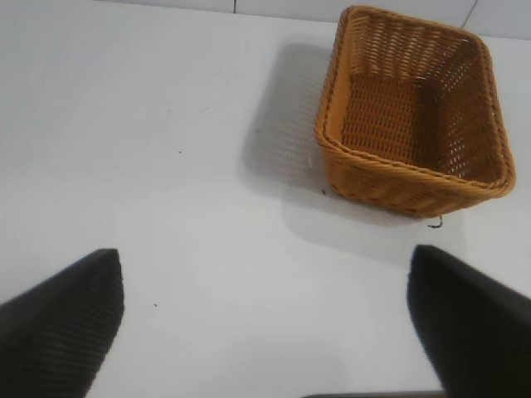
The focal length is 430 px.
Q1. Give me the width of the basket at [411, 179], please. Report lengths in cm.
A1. 19.5

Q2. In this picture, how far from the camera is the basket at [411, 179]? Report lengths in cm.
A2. 39.1

